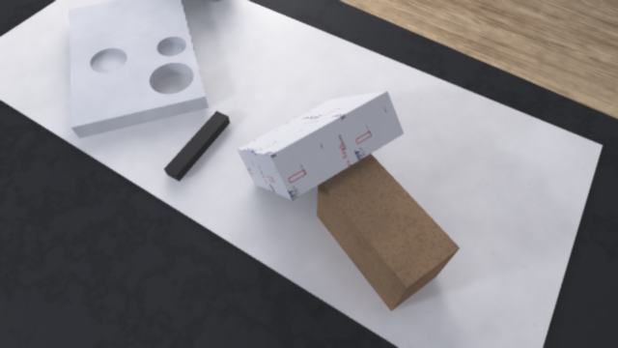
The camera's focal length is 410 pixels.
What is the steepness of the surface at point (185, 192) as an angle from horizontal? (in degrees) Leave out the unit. 0
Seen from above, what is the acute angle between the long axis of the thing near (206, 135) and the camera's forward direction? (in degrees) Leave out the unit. 30
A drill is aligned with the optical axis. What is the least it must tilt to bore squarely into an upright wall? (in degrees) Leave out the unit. 58
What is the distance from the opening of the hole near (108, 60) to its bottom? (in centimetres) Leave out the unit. 0.6
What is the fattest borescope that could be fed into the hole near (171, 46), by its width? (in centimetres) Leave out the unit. 3.4
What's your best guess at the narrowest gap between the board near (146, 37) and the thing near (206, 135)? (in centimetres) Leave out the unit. 1.8
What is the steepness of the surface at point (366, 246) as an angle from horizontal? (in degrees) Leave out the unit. 89
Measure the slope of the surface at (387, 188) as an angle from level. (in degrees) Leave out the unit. 0
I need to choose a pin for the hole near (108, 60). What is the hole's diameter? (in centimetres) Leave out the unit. 4.0
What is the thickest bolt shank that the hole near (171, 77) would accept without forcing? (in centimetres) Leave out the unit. 4.8
